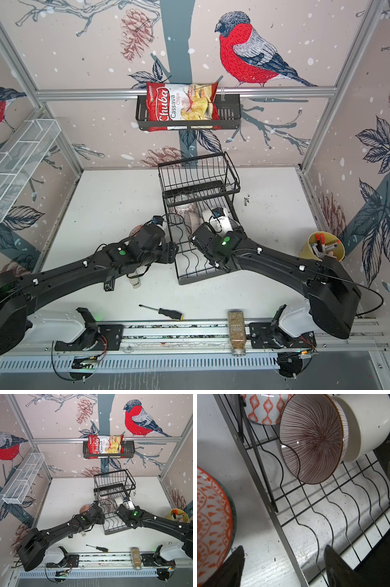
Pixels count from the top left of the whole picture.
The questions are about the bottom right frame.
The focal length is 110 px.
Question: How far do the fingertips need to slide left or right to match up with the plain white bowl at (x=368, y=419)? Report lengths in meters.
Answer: Looks like 0.114 m right.

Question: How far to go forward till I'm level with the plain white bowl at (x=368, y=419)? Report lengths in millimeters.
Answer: Approximately 103 mm.

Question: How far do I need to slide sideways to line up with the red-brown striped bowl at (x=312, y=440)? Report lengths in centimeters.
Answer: 5.2 cm right, approximately.

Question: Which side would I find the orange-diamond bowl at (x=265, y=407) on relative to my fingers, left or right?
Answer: For the orange-diamond bowl at (x=265, y=407), it's left.

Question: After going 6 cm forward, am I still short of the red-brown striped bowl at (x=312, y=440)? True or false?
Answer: true

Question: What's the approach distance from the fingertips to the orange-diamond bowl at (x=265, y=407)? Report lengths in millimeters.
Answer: About 138 mm, forward only.

